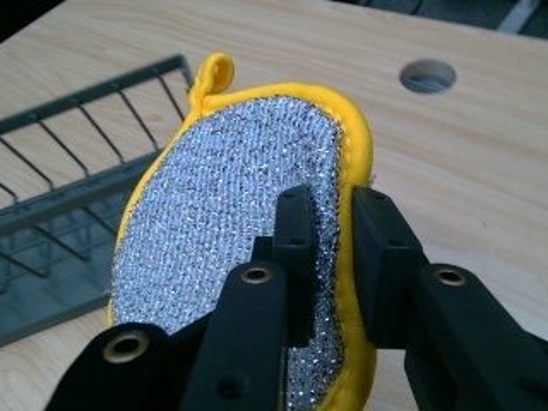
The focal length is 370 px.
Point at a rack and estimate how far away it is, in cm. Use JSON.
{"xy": [40, 173], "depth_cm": 33.3}
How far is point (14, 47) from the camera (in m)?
0.493
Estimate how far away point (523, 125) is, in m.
0.289
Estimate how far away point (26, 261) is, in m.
0.273
